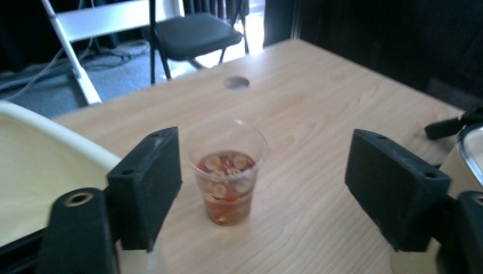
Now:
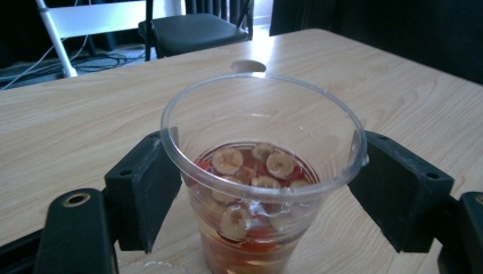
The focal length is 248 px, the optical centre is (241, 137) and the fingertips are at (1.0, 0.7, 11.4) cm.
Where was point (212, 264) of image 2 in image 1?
[211, 215]
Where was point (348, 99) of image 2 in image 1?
[306, 107]
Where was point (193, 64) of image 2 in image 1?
[195, 83]
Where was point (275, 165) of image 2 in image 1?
[237, 163]
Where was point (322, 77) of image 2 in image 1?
[291, 88]
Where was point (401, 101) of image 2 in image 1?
[345, 105]
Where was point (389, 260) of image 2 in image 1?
[308, 207]
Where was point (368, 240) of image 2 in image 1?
[299, 198]
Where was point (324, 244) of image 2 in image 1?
[273, 202]
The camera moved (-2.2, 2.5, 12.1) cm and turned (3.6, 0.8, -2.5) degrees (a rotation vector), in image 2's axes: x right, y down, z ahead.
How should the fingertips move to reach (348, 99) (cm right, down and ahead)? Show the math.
In image 1: (306, 107)
Lens distortion: small
Corrected for the turn = (306, 107) rotated by (-3.6, -0.8, 2.5) degrees = (303, 126)
Shift in x = 303 − 348 = -45 px
Pixels from centre = 303 − 241 = 62 px
Depth = (focal length × move right − pixels from centre × move ahead) / shift = (248 × (-2.2) − 62 × 12.1) / (-45) = (-545.6 − 750.2) / (-45) = -1295.8 / (-45) = 28.8 cm
Right of the camera = (x − centre x) × depth / focal length = (348 − 241) × 28.8 / 248 = 12.4 cm
Down from the camera = (y − centre y) × depth / focal length = (99 − 137) × 28.8 / 248 = -4.4 cm
Offset = (right, down, depth) − fingertips = (12.4, -4.4, 28.8) − (1.0, 0.7, 11.4) = (11.4, -5.1, 17.4) cm
Would the fingertips close on that exact spot? no
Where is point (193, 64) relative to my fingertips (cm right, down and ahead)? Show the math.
In image 1: (195, 83)
Lens distortion: small
Corrected for the turn = (195, 83) rotated by (-3.6, -0.8, 2.5) degrees = (194, 97)
Shift in y = 97 − 64 = 33 px
Pixels from centre = 97 − 137 = -40 px
Depth = (focal length × move down − pixels from centre × move ahead) / shift = (248 × 2.5 − (-40) × 12.1) / 33 = (620 − (-484)) / 33 = 1104 / 33 = 33.5 cm
Right of the camera = (x − centre x) × depth / focal length = (193 − 241) × 33.5 / 248 = -6.5 cm
Down from the camera = (y − centre y) × depth / focal length = (64 − 137) × 33.5 / 248 = -9.9 cm
Offset = (right, down, depth) − fingertips = (-6.5, -9.9, 33.5) − (1.0, 0.7, 11.4) = (-7.5, -10.6, 22.1) cm
Would the fingertips close on that exact spot? no
